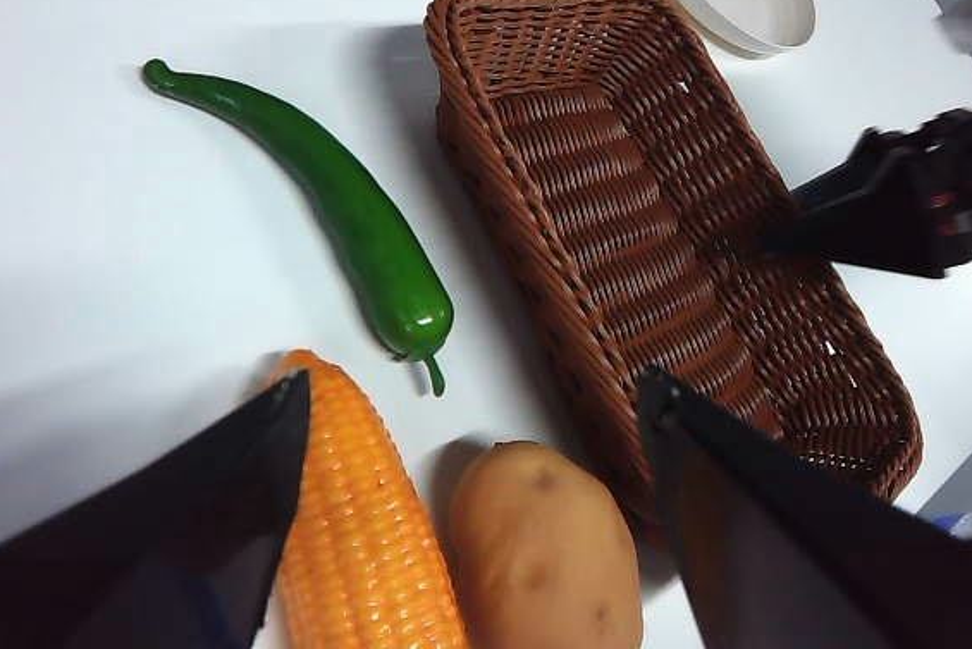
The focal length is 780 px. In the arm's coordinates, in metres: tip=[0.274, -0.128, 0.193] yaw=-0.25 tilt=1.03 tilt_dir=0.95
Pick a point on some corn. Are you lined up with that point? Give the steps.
Corn: pixel (365, 584)
Where the gripper would land if it went straight down: (206, 566)
Error right in the image ≈ 0.035 m
Error up in the image ≈ -0.010 m
Image right, in the arm's axes = (cos(yaw), sin(yaw)) = (cos(-0.25), sin(-0.25)) = (0.969, -0.247)
Image up, in the arm's axes = (-sin(yaw), cos(yaw)) = (0.247, 0.969)
Move = error right · image right + error up · image up = 0.035 · (0.969, -0.247) + (-0.010) · (0.247, 0.969) = (0.031, -0.018) m
Target = tip + move = (0.274, -0.128) + (0.031, -0.018) = (0.305, -0.146) m
Distance to move = √(0.031² + (-0.018)²) = 0.036 m
Lined up (within 0.02 m)? 0.036 ≥ 0.02, so no
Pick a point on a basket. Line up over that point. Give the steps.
Basket: pixel (621, 179)
Where the gripper would land if it went straight down: (206, 566)
Error right in the image ≈ 0.187 m
Error up in the image ≈ 0.216 m
Image right, in the arm's axes = (cos(yaw), sin(yaw)) = (cos(-0.25), sin(-0.25)) = (0.969, -0.247)
Image up, in the arm's axes = (-sin(yaw), cos(yaw)) = (0.247, 0.969)
Move = error right · image right + error up · image up = 0.187 · (0.969, -0.247) + 0.216 · (0.247, 0.969) = (0.235, 0.163) m
Target = tip + move = (0.274, -0.128) + (0.235, 0.163) = (0.509, 0.035) m
Distance to move = √(0.235² + 0.163²) = 0.286 m
Already lined up (within 0.02 m)? 0.286 ≥ 0.02, so no
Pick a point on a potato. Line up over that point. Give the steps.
Potato: pixel (537, 529)
Where the gripper would land if it went straight down: (206, 566)
Error right in the image ≈ 0.095 m
Error up in the image ≈ 0.011 m
Image right, in the arm's axes = (cos(yaw), sin(yaw)) = (cos(-0.25), sin(-0.25)) = (0.969, -0.247)
Image up, in the arm's axes = (-sin(yaw), cos(yaw)) = (0.247, 0.969)
Move = error right · image right + error up · image up = 0.095 · (0.969, -0.247) + 0.011 · (0.247, 0.969) = (0.095, -0.013) m
Target = tip + move = (0.274, -0.128) + (0.095, -0.013) = (0.369, -0.141) m
Distance to move = √(0.095² + (-0.013)²) = 0.096 m
Already lined up (within 0.02 m)? 0.096 ≥ 0.02, so no
